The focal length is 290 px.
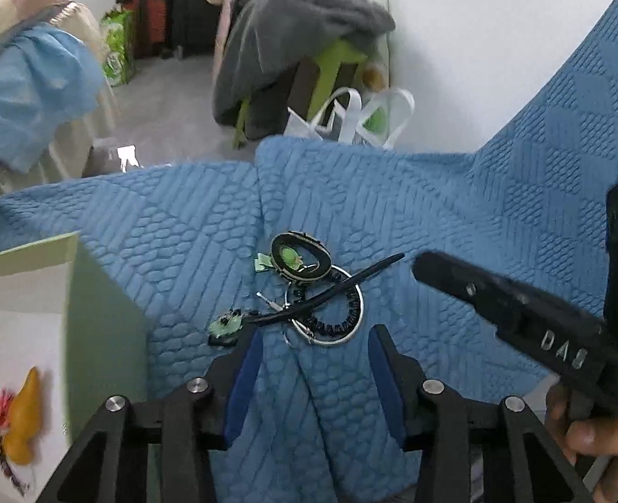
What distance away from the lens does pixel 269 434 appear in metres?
0.158

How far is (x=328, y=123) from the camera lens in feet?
2.000

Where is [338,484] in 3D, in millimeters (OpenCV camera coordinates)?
(20, 161, 149)

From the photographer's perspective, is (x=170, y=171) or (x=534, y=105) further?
(x=534, y=105)

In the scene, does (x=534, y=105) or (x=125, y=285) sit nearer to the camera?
(x=125, y=285)

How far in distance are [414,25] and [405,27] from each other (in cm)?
3.9

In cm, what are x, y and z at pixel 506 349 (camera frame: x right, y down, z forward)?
(21.8, 10.6, 24.6)

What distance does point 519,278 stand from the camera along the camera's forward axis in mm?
309

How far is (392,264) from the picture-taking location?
0.254m

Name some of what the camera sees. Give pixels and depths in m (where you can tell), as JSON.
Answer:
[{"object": "small green ornament", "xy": [225, 326], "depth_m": 0.179}, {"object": "silver hoop", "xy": [362, 310]}, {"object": "black oval bracelet", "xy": [302, 257]}, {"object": "open pale green box", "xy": [67, 278]}, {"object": "blue quilt", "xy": [457, 212], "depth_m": 0.332}, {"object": "thin black hair stick", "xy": [337, 287], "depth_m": 0.216}]

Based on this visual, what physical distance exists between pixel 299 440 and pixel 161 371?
4.09 inches

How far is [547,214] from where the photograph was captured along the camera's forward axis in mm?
297

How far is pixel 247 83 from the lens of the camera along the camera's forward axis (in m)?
0.636

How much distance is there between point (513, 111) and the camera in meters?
0.387

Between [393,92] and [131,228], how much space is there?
531mm

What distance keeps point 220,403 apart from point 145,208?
0.683ft

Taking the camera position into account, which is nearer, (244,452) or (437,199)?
(244,452)

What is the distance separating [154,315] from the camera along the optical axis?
0.591 ft
